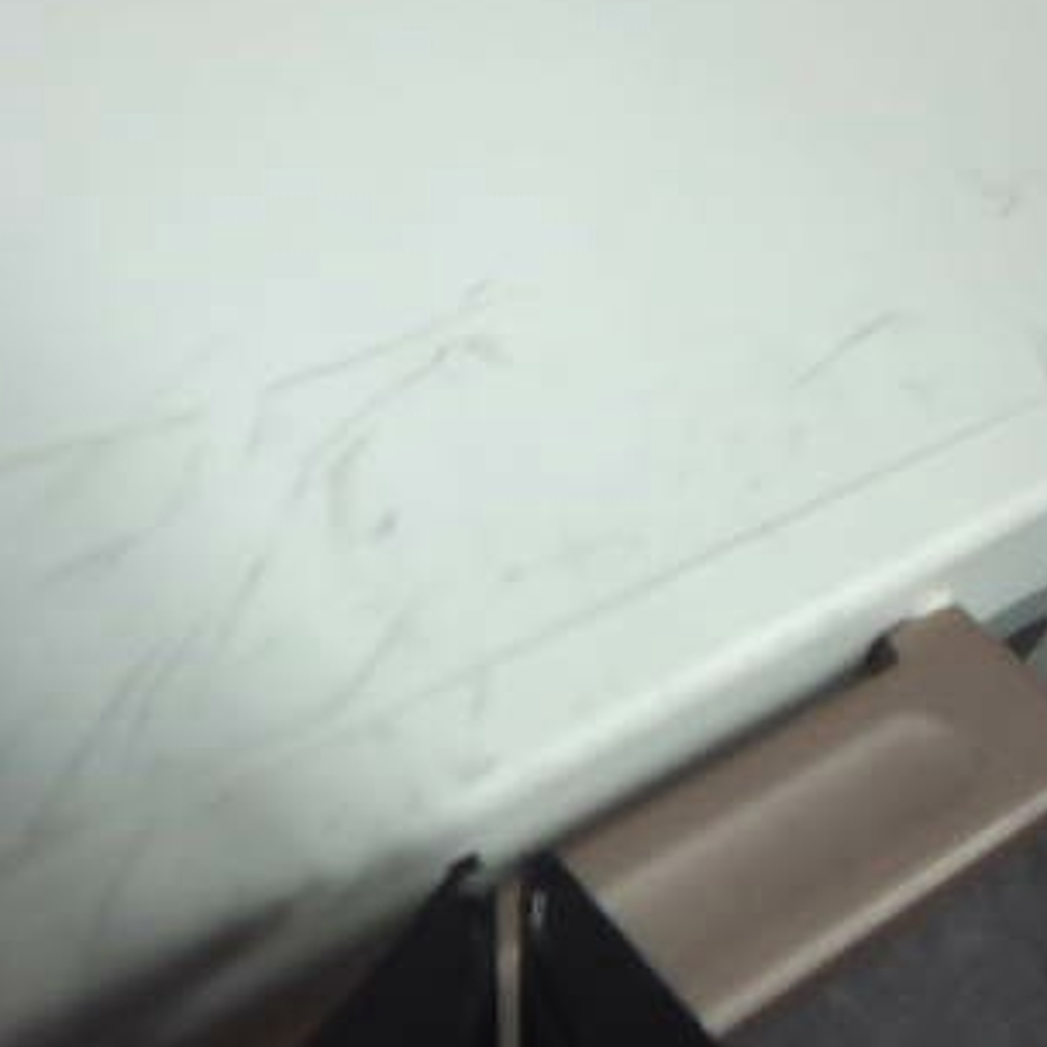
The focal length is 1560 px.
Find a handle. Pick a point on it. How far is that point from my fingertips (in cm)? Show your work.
Where the fingertips would meet: at (509, 844), depth ≈ 13.3 cm
Handle: at (845, 838), depth ≈ 16.9 cm
Forward = object depth - fingertip depth = 16.9 - 13.3 = 3.6 cm
Right of the fingertips ≈ 3.6 cm
Down from the fingertips ≈ 0.7 cm
Straight-line distance = sqrt(forward^2 + right^2 + down^2) = sqrt(3.6^2 + 3.6^2 + 0.7^2) = 5.1 cm
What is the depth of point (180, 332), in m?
0.18
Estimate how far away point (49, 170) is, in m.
0.19
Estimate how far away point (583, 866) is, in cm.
16.0
